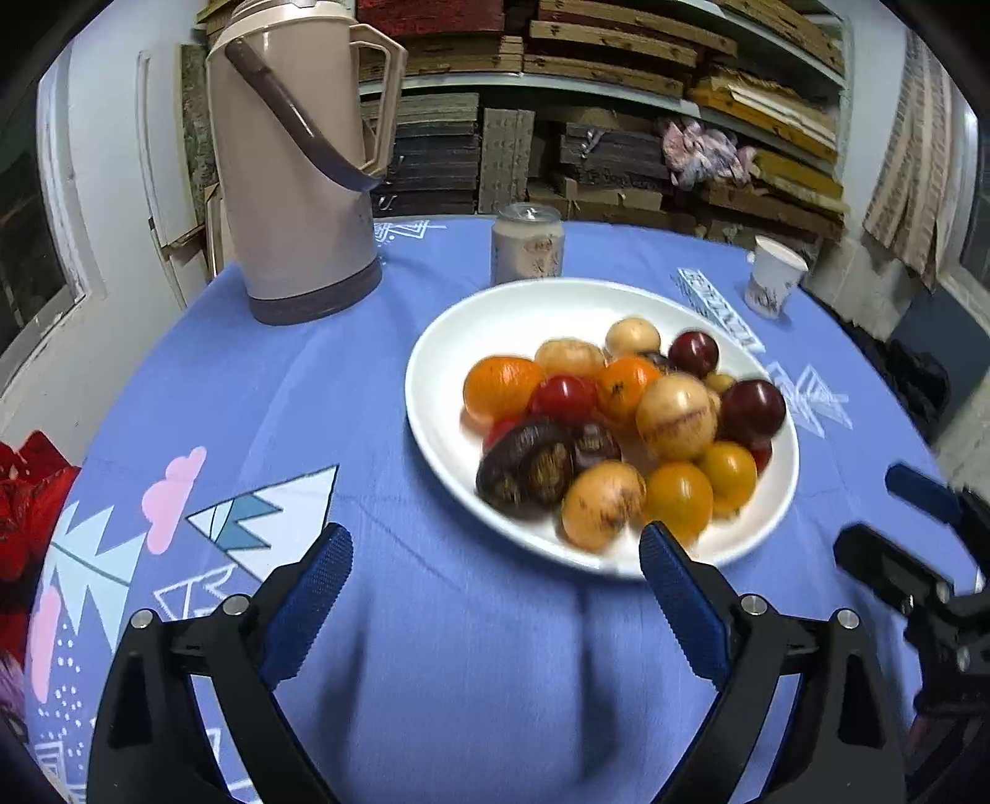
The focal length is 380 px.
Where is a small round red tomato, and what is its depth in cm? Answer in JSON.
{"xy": [565, 397], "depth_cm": 17.8}
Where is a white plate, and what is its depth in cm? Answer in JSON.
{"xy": [507, 319], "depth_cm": 29.1}
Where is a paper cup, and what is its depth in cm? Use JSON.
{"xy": [778, 269], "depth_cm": 32.3}
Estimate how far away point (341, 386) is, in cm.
26.4
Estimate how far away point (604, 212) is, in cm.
112.8
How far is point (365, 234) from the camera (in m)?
0.334
